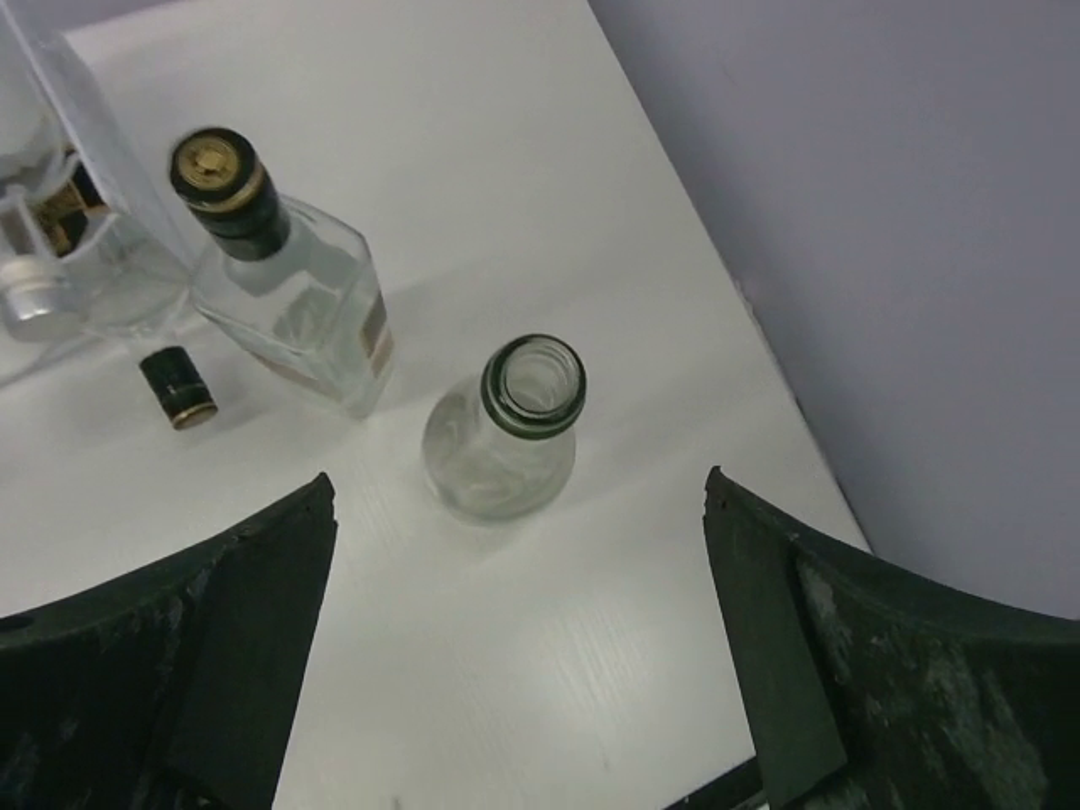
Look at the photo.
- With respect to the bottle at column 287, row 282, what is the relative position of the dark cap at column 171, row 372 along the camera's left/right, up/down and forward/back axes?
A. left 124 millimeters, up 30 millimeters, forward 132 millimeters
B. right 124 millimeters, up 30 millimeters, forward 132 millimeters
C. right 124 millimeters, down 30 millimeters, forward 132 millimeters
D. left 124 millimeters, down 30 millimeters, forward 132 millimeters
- D
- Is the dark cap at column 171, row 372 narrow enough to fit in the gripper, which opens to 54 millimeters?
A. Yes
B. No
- A
